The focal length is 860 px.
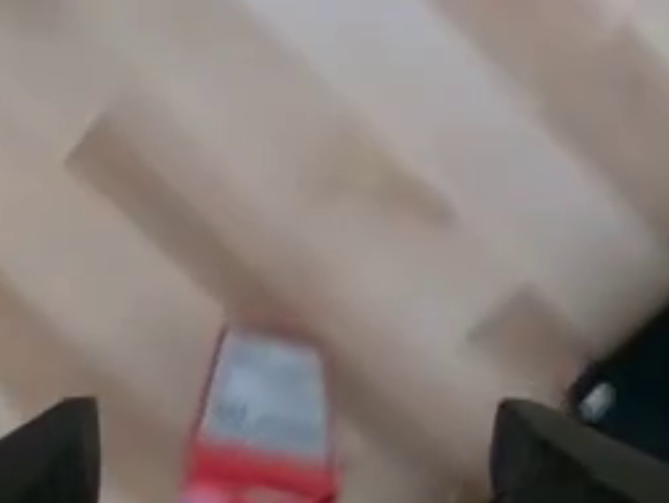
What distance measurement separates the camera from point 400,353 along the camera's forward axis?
33.8 centimetres

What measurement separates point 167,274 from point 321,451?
0.395 feet

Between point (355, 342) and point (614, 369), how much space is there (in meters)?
0.093

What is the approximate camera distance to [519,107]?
0.319m

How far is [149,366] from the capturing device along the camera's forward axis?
0.336 meters

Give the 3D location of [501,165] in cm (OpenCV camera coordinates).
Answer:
(5.8, -3.1, 32.3)

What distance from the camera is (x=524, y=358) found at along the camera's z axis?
339mm

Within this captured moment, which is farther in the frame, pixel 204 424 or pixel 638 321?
pixel 638 321

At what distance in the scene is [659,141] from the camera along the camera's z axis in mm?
322

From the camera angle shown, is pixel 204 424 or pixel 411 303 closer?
pixel 204 424

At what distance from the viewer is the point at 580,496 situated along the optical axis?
88 mm

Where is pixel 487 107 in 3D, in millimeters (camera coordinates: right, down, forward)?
(53, -51, 319)

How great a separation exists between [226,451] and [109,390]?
132mm

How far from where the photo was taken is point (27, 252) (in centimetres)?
32.5

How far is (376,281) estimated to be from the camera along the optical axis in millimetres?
331

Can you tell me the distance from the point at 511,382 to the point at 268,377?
0.106 metres

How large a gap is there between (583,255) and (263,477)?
165 mm

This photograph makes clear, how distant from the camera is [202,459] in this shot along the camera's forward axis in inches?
8.60

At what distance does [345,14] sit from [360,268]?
9.3 cm

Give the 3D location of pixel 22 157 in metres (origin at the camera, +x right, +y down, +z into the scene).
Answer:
(-0.120, -0.036, 0.317)

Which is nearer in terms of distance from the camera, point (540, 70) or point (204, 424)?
point (204, 424)
